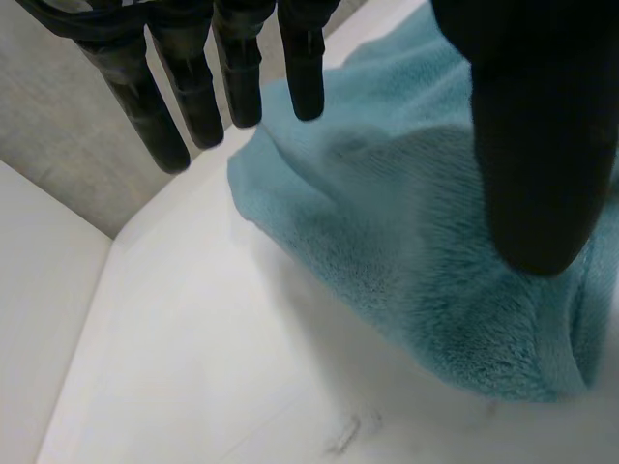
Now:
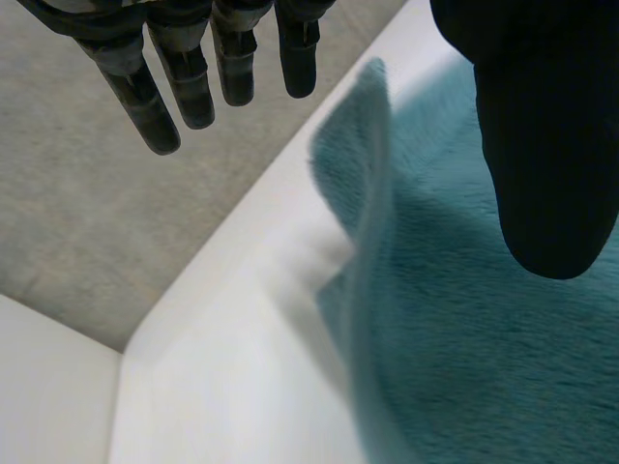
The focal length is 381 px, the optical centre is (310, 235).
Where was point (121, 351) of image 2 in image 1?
[112, 238]
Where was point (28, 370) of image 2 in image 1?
[40, 235]
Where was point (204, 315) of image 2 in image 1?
[171, 218]
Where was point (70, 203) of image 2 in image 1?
[81, 113]
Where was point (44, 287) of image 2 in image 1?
[56, 177]
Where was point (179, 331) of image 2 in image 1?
[153, 227]
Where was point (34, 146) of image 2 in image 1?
[55, 60]
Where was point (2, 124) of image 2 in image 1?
[30, 37]
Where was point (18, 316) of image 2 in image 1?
[36, 196]
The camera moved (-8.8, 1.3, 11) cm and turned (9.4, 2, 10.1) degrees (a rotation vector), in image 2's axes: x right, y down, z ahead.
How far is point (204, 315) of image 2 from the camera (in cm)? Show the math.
In image 1: (171, 218)
Lens distortion: small
With the camera's turn undone = (171, 218) rotated by (-9.4, -2, -10.1) degrees = (159, 307)
Parallax in x = 159 - 204 = -45 px
Pixels from centre = 159 - 310 = -151 px
Depth = (focal length * move right - pixels from centre * move ahead) / parallax = (381 * (-8.8) - (-151) * 11) / (-45) = (-3352.8 - (-1661)) / (-45) = -1691.8 / (-45) = 37.6 cm
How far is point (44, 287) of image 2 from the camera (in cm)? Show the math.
In image 1: (56, 177)
Lens distortion: small
With the camera's turn undone = (56, 177) rotated by (-9.4, -2, -10.1) degrees = (36, 286)
Parallax in x = 36 - 44 = -8 px, too small to triangulate
Depth by eye ~ 47.1 cm
